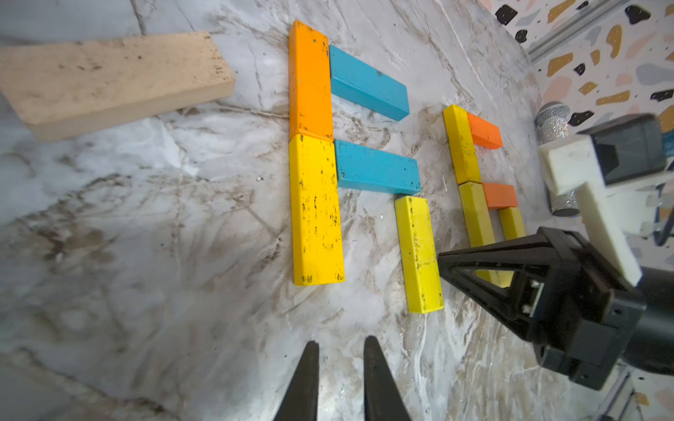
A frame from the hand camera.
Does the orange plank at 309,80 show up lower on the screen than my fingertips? no
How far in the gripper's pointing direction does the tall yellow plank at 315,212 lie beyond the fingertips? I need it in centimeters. 7.1 cm
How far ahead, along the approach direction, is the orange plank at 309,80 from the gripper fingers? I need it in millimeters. 129 mm
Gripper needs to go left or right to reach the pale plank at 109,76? left
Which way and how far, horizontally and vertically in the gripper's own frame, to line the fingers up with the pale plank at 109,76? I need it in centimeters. left 9.9 cm; up 9.3 cm
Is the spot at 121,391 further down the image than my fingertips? yes
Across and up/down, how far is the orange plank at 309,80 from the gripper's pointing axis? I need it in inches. left 0.6 in; up 3.7 in
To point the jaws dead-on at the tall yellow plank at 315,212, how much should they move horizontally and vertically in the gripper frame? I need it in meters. left 0.011 m; up 0.025 m
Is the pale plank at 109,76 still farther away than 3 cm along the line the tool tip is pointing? yes
